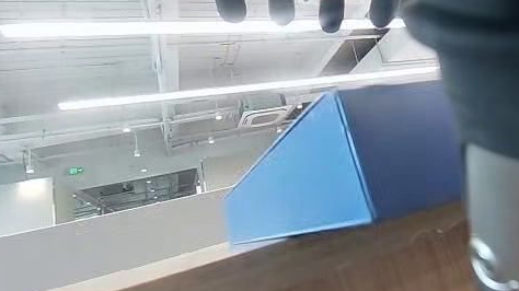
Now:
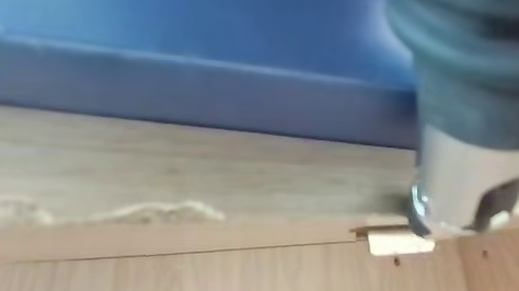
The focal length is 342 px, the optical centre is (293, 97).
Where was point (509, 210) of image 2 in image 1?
on the gripper
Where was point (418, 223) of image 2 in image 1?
on the gripper
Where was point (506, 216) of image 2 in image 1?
on the gripper
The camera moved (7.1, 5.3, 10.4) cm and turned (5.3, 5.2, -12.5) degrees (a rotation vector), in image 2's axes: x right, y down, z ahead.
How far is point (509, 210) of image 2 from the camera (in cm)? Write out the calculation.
In image 1: it moves with the camera, so can't triangulate
Depth ≈ 8.5 cm
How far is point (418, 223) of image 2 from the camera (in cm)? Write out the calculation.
In image 1: it moves with the camera, so can't triangulate
Depth ≈ 9.1 cm
